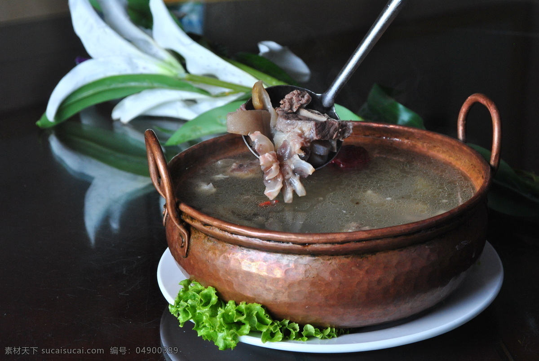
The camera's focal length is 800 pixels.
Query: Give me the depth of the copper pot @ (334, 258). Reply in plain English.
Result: It's about 54.1 cm away.
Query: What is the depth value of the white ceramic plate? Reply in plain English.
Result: Close to 57.3 cm.
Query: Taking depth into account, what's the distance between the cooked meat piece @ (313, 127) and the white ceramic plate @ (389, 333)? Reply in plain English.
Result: About 16.9 cm apart.
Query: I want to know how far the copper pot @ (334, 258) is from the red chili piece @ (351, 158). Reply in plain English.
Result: ~17.4 cm
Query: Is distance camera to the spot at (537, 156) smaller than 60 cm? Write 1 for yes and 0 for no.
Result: 0
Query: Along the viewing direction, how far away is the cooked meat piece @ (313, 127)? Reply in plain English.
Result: The depth is 63.0 cm.
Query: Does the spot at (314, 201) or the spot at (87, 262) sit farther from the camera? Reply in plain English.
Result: That's the spot at (87, 262).
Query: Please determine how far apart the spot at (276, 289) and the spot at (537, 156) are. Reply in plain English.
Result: That's roughly 48.4 cm.
